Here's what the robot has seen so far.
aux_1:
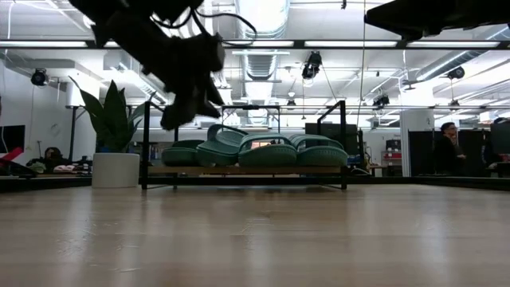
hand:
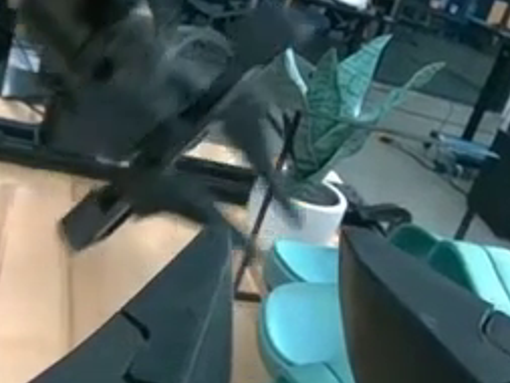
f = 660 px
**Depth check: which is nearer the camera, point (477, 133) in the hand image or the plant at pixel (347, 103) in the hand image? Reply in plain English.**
The plant at pixel (347, 103) in the hand image, I think.

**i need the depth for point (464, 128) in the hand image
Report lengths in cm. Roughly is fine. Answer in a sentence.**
That's 485 centimeters.

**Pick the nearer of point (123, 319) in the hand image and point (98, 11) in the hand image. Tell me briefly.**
Closer: point (123, 319) in the hand image

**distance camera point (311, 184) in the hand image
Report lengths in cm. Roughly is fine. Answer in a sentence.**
Point (311, 184) in the hand image sits about 65 centimeters away.

